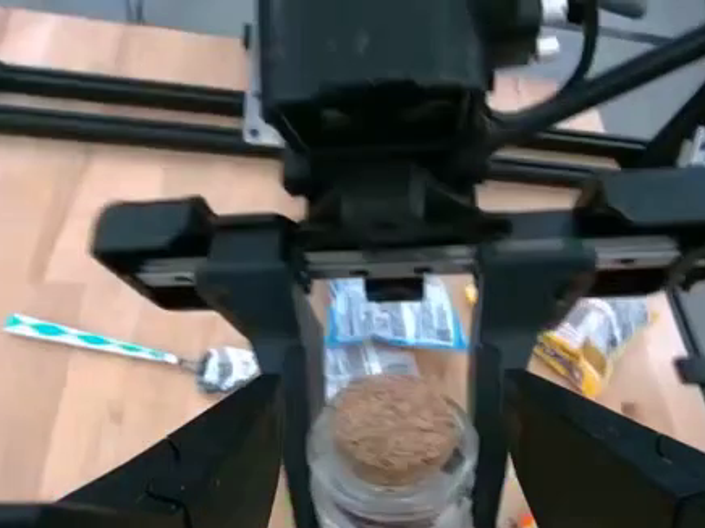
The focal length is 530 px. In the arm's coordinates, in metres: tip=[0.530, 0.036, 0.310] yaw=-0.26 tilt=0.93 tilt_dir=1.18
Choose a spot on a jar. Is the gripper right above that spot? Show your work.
Jar: at (388, 452)
Going straight down, the gripper lands at: (379, 401)
Error right in the image ≈ 0.001 m
Error up in the image ≈ -0.012 m
Image right, in the arm's axes = (cos(yaw), sin(yaw)) = (cos(-0.26), sin(-0.26)) = (0.966, -0.257)
Image up, in the arm's axes = (-sin(yaw), cos(yaw)) = (0.257, 0.966)
Move = error right × image right + error up × image up = 0.001 × (0.966, -0.257) + (-0.012) × (0.257, 0.966) = (-0.002, -0.012) m
Target = tip + move = (0.530, 0.036) + (-0.002, -0.012) = (0.528, 0.024) m
Length of the move = √((-0.002)² + (-0.012)²) = 0.012 m
Lined up (within 0.02 m)? 0.012 < 0.02, so yes
